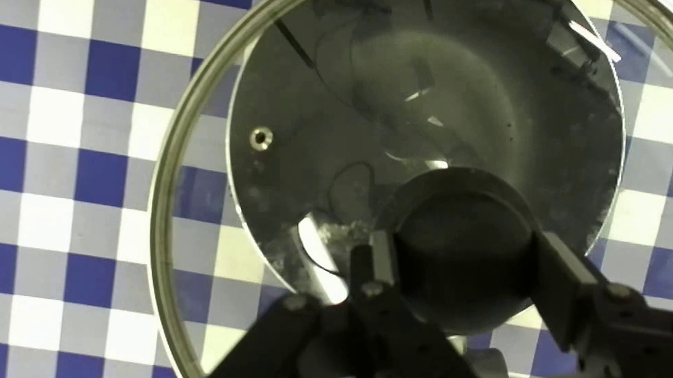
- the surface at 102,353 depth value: 17.1in
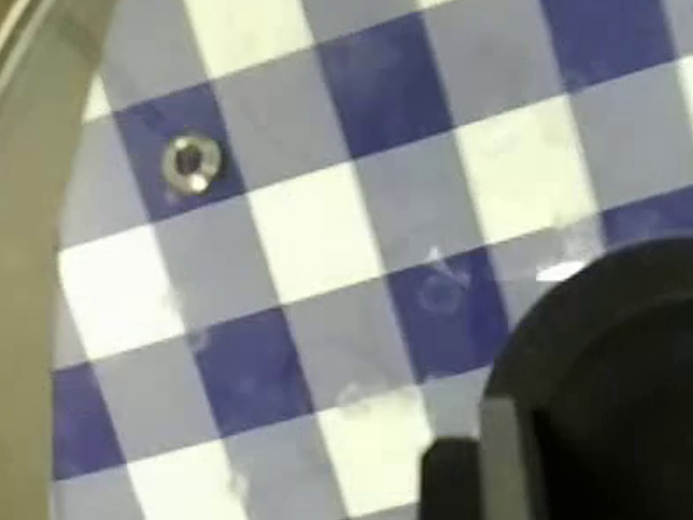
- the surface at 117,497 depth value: 20.3in
